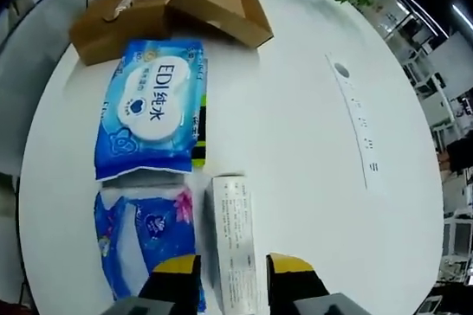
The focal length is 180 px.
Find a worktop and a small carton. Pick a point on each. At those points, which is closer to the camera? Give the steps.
Worktop: pixel (301, 136), depth ≈ 22.8 cm
Small carton: pixel (234, 244), depth ≈ 12.5 cm
Comparison: 12.5 < 22.8
Closer: small carton
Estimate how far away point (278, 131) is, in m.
0.222
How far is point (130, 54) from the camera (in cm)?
16.7
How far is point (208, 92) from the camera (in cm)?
21.6
